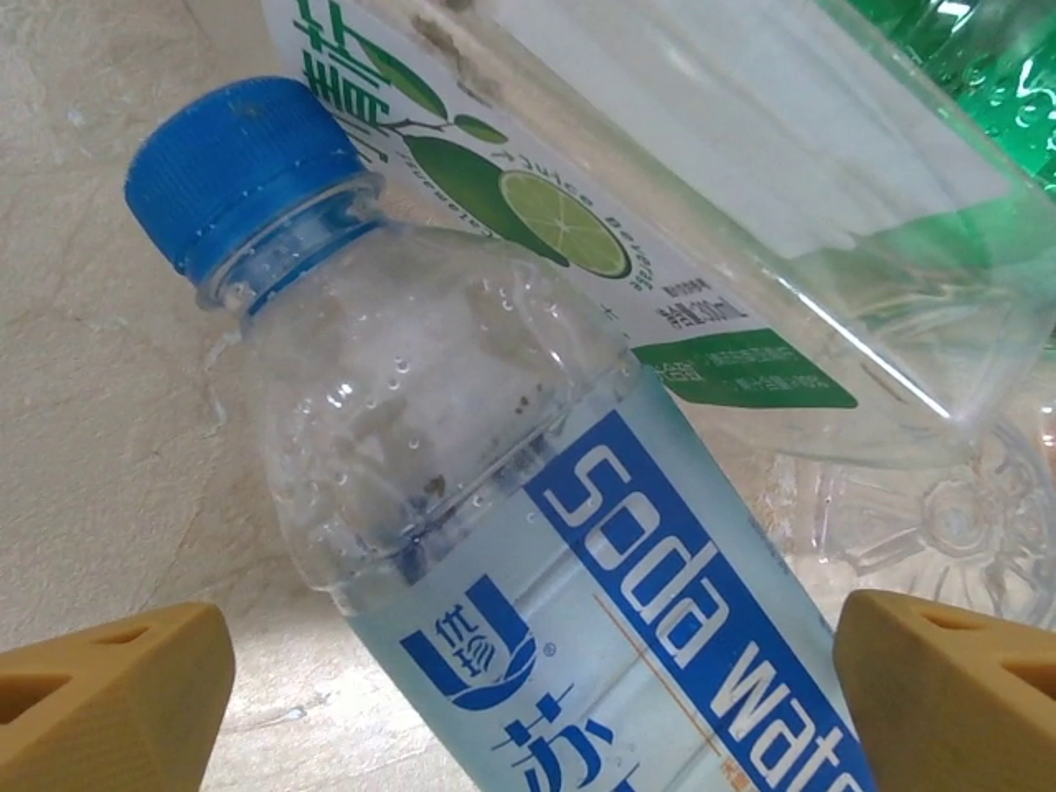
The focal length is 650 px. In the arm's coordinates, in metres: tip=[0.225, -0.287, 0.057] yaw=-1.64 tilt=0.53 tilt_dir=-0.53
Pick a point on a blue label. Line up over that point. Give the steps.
Blue label: pixel (611, 502)
Where the gripper would land: (526, 626)
Gap right in the picture ≈ 0.008 m
Gap up in the picture ≈ 0.020 m
Picture right, in the arm's axes = (cos(yaw), sin(yaw)) = (cos(-1.64), sin(-1.64)) = (-0.069, -0.998)
Picture up, in the arm's axes = (-sin(yaw), cos(yaw)) = (0.998, -0.069)
Move = gap right * picture right + gap up * picture up = 0.008 * (-0.069, -0.998) + 0.020 * (0.998, -0.069) = (0.019, -0.009) m
Target = tip + move = (0.225, -0.287) + (0.019, -0.009) = (0.244, -0.296) m
Length of the move = sqrt(0.019^2 + (-0.009)^2) = 0.021 m
Lined up to begin with (within 0.02 m)? 0.021 >= 0.02, so no
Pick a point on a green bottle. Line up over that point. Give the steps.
Green bottle: pixel (987, 50)
Where the gripper would land: (526, 626)
Gap right in the picture ≈ 0.067 m
Gap up in the picture ≈ 0.086 m
Picture right, in the arm's axes = (cos(yaw), sin(yaw)) = (cos(-1.64), sin(-1.64)) = (-0.069, -0.998)
Picture up, in the arm's axes = (-sin(yaw), cos(yaw)) = (0.998, -0.069)
Move = gap right * picture right + gap up * picture up = 0.067 * (-0.069, -0.998) + 0.086 * (0.998, -0.069) = (0.081, -0.073) m
Target = tip + move = (0.225, -0.287) + (0.081, -0.073) = (0.306, -0.360) m
Length of the move = sqrt(0.081^2 + (-0.073)^2) = 0.109 m
Lined up to begin with (within 0.02 m)? 0.109 >= 0.02, so no
